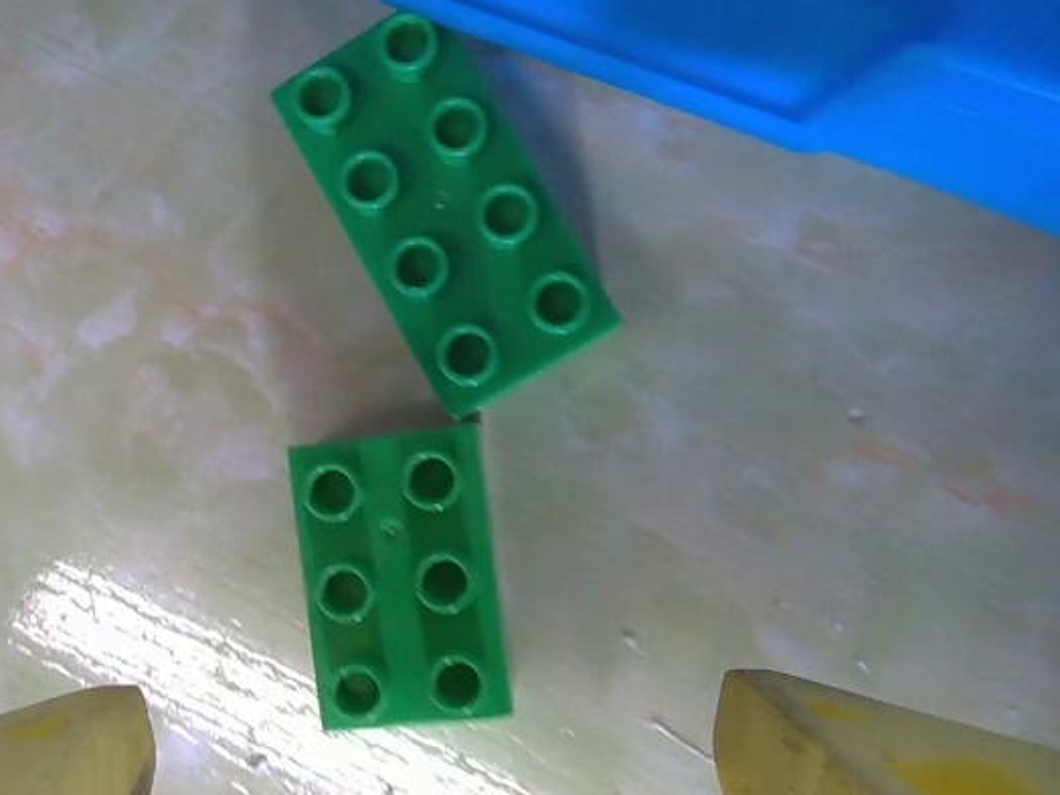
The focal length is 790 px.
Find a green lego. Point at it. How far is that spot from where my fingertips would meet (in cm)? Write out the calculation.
Where the fingertips would meet: at (433, 716), depth: about 9.3 cm
Green lego: at (474, 255), depth: about 12.6 cm
Ahead = object depth - fingertip depth = 12.6 - 9.3 = 3.3 cm
Right of the fingertips: about 0.7 cm
Down from the fingertips: about -6.1 cm
Total distance = sqrt(ahead^2 + right^2 + down^2) = sqrt(3.3^2 + 0.7^2 + (-6.1)^2) = 7.0 cm
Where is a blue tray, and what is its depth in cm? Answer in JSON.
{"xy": [891, 43], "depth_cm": 8.9}
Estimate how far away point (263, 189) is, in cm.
15.2
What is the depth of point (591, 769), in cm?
14.2
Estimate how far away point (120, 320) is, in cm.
15.5
